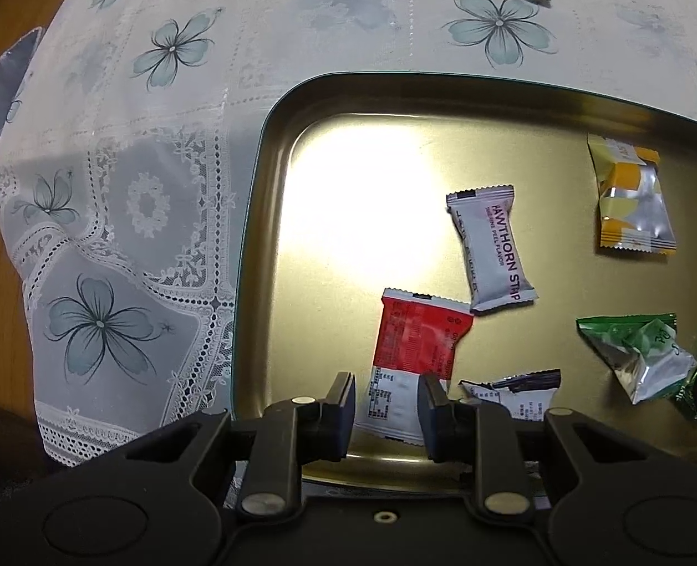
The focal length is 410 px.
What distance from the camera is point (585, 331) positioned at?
19.2cm

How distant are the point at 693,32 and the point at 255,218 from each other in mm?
393

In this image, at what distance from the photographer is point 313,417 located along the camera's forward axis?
11.0 centimetres

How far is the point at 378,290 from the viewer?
21.7cm

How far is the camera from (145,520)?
5.2 centimetres

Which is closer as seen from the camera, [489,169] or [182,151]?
[489,169]

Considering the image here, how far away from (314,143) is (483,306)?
0.436ft

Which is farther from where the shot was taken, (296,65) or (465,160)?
(296,65)

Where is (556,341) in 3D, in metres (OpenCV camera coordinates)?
(0.111, 0.031, 0.199)

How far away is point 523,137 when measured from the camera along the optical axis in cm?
21.6

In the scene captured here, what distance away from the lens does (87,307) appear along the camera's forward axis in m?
0.208

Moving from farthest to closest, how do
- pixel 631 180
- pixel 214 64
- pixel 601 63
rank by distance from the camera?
pixel 214 64
pixel 601 63
pixel 631 180

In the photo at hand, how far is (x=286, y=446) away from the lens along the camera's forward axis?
8.1cm

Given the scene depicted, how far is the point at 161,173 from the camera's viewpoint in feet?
0.882

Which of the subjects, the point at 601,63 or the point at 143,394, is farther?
the point at 601,63

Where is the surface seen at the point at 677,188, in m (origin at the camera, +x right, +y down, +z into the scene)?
(0.207, -0.062, 0.197)

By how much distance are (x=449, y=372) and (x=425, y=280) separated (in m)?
0.049

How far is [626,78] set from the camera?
8.56 inches

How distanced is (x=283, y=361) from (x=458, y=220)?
0.120 metres

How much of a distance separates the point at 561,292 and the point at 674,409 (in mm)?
106

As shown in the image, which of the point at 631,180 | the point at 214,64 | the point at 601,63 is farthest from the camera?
the point at 214,64

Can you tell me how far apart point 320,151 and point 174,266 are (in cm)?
13.3

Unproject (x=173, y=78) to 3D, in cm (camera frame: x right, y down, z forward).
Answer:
(-13.7, -15.5, 27.0)
